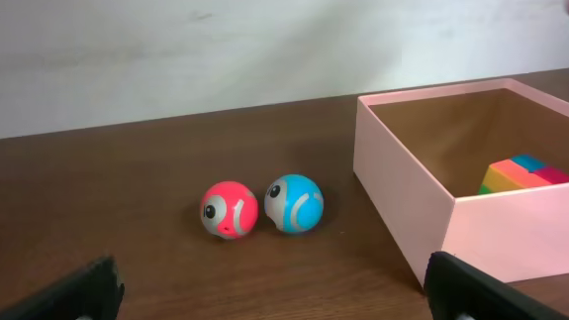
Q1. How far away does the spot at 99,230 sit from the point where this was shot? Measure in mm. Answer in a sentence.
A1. The spot at 99,230 lies at roughly 359 millimetres from the camera.

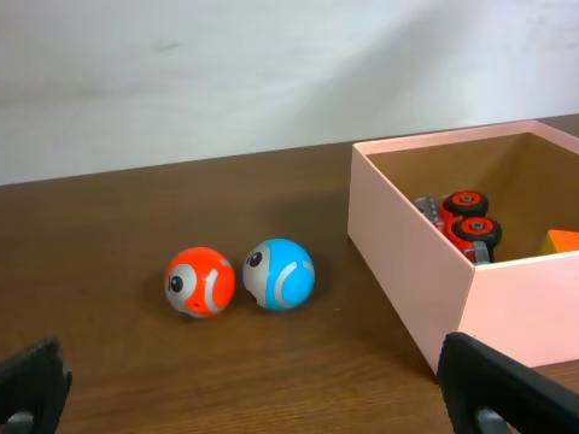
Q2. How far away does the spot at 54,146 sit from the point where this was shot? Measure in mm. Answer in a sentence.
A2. The spot at 54,146 lies at roughly 557 millimetres from the camera.

